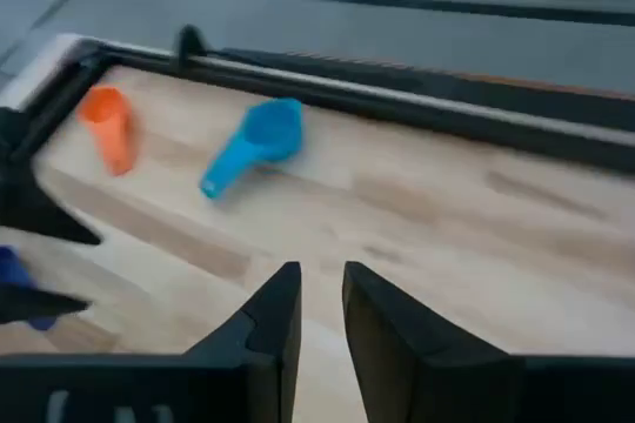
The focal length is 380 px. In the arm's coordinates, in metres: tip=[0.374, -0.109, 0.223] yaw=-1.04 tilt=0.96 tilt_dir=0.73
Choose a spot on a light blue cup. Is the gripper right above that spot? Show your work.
Light blue cup: pixel (267, 136)
Spot straight below the gripper: (382, 392)
Error right in the image ≈ -0.090 m
Error up in the image ≈ 0.265 m
Image right, in the arm's axes = (cos(yaw), sin(yaw)) = (cos(-1.04), sin(-1.04)) = (0.506, -0.862)
Image up, in the arm's axes = (-sin(yaw), cos(yaw)) = (0.862, 0.506)
Move = error right × image right + error up × image up = -0.090 × (0.506, -0.862) + 0.265 × (0.862, 0.506) = (0.183, 0.212) m
Goal = tip + move = (0.374, -0.109) + (0.183, 0.212) = (0.557, 0.103) m
Length of the move = √(0.183² + 0.212²) = 0.280 m
Lined up (within 0.02 m)? 0.280 ≥ 0.02, so no
